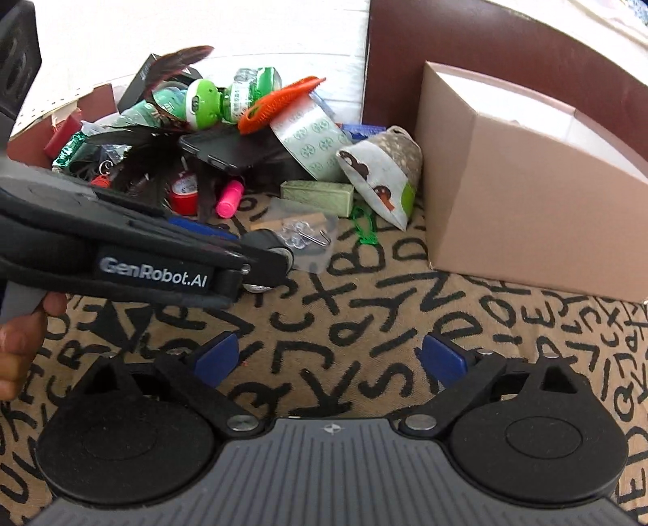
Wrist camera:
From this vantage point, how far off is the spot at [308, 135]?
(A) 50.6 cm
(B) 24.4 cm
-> (B) 24.4 cm
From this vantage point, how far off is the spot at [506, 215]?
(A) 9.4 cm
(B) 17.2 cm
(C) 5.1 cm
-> (B) 17.2 cm
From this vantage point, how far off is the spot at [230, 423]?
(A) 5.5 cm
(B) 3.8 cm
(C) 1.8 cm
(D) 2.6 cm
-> (A) 5.5 cm
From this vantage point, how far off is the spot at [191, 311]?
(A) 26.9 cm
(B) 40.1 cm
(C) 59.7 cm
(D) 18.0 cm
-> (D) 18.0 cm
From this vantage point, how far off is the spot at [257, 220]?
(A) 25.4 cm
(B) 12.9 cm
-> (A) 25.4 cm
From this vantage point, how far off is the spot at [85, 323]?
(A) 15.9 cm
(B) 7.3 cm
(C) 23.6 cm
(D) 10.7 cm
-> (A) 15.9 cm
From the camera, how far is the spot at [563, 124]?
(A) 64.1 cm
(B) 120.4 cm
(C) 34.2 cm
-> (C) 34.2 cm
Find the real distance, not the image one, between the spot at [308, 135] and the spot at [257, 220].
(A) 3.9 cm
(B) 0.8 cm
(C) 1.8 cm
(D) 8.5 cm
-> (D) 8.5 cm
